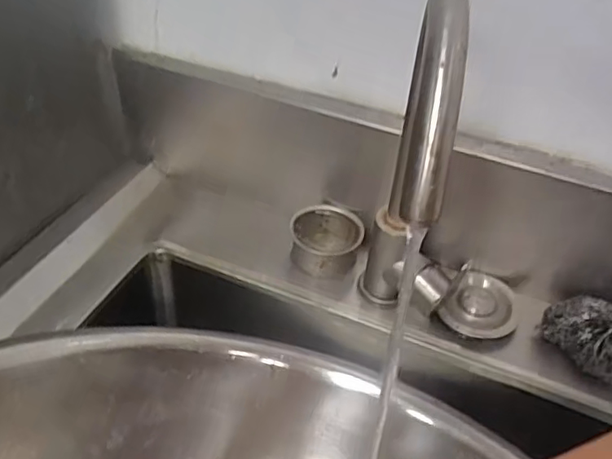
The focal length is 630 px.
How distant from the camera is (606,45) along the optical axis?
46.8cm

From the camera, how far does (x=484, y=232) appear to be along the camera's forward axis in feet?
2.039

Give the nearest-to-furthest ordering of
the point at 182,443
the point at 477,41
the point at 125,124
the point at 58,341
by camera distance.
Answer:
the point at 477,41, the point at 58,341, the point at 182,443, the point at 125,124

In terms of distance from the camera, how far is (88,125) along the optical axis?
656 millimetres

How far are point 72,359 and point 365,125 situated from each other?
341 millimetres

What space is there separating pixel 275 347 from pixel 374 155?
219 mm

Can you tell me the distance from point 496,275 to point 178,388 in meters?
0.345

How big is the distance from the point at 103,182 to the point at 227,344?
0.245m

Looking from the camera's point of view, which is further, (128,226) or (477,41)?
(128,226)

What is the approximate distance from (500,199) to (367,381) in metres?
0.223

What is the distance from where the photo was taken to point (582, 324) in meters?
0.569

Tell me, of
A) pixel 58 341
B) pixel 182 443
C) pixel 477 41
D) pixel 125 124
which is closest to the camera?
pixel 477 41

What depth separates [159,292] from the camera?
2.319 ft

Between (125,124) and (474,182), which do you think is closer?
(474,182)

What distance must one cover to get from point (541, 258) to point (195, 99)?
15.33 inches

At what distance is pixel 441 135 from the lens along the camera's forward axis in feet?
1.031

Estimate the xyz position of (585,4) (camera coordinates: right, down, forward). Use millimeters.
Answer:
(188, -151, 420)

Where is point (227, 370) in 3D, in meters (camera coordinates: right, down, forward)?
(-0.078, 0.141, 0.629)

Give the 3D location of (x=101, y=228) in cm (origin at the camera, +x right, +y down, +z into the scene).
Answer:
(-22.7, -0.1, 70.5)

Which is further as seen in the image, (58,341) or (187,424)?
(187,424)

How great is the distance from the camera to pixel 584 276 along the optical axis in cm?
61.4

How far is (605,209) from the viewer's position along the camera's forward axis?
55.4cm

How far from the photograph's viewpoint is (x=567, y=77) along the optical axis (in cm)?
50.9
